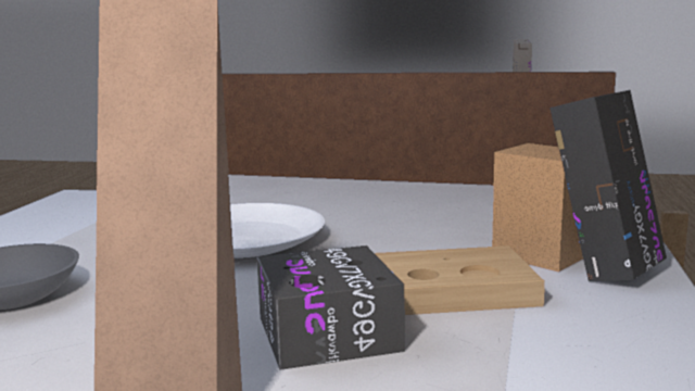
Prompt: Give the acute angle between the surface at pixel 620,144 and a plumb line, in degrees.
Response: 17°.

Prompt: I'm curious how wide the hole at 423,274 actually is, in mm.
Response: 21mm.

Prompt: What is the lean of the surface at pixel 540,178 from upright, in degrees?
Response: 0°.

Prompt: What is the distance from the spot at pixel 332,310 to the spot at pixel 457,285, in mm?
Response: 101mm.

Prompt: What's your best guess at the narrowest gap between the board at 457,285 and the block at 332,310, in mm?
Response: 4mm.

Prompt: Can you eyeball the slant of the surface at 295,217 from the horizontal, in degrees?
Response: 32°.

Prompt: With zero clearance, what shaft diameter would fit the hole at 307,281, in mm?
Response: 20mm.

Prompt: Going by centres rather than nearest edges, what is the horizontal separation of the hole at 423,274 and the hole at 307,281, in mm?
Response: 98mm.

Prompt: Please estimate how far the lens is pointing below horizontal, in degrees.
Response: 14°.

